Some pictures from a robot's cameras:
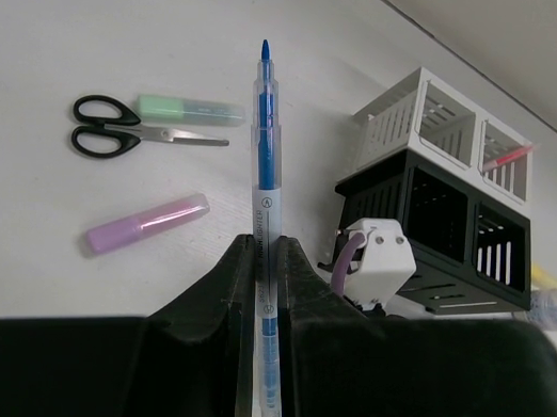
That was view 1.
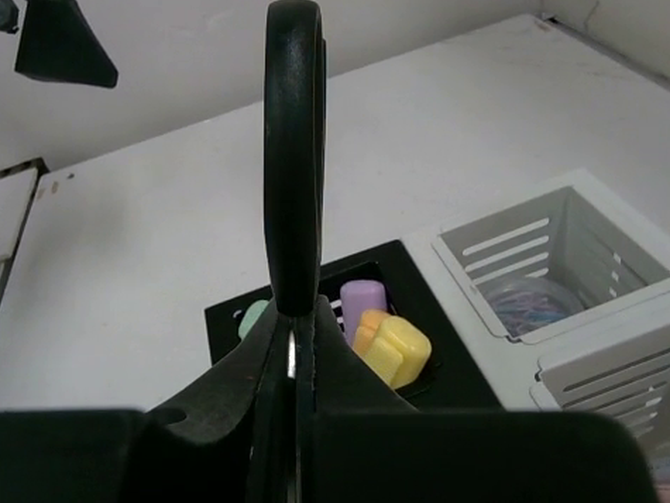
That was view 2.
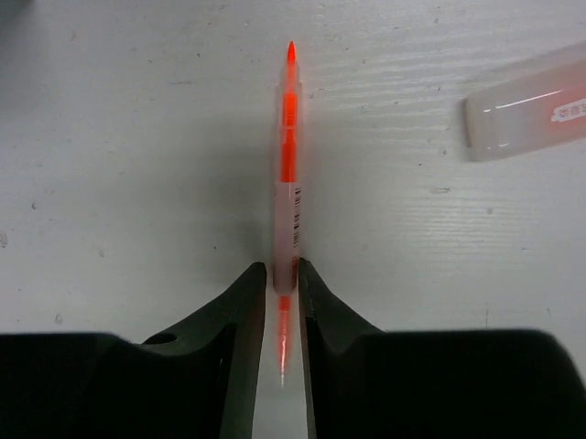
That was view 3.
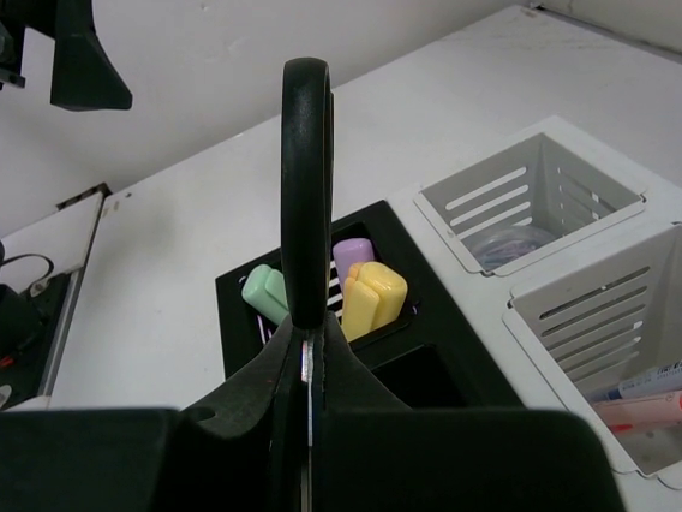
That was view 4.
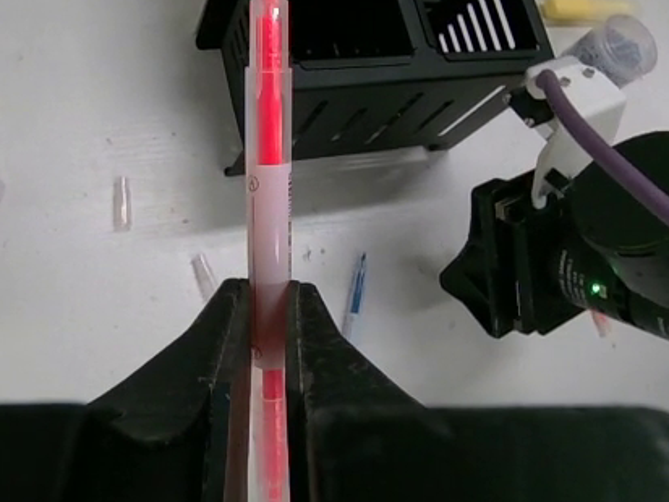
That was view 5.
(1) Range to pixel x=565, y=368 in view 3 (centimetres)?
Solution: roughly 3.1 centimeters
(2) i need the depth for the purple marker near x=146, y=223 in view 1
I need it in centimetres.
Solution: roughly 39.1 centimeters
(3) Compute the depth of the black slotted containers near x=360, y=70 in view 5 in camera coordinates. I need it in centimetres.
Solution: roughly 34.0 centimeters
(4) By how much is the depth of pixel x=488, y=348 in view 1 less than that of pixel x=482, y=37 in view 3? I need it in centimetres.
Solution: 8.0 centimeters
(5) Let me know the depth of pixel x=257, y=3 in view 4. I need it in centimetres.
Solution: roughly 66.7 centimeters
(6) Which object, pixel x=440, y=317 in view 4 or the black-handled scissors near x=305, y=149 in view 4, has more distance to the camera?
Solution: pixel x=440, y=317 in view 4
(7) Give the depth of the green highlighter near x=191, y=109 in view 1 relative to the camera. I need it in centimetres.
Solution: roughly 44.1 centimeters
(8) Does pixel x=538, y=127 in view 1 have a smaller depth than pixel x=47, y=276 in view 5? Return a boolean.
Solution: false
